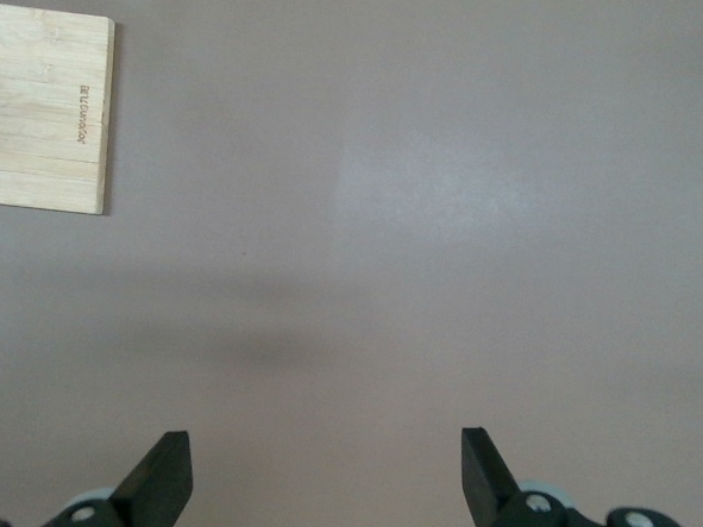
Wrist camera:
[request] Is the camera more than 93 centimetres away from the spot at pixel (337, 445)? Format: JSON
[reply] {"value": false}
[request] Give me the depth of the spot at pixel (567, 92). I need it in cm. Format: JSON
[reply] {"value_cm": 57.2}
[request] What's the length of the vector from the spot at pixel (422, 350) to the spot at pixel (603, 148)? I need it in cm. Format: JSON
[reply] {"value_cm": 34.6}
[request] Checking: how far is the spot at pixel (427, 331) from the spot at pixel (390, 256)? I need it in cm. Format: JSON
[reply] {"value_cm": 10.9}
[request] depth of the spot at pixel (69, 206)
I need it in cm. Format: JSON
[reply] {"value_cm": 57.7}
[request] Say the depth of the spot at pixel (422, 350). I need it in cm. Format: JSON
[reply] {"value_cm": 60.0}
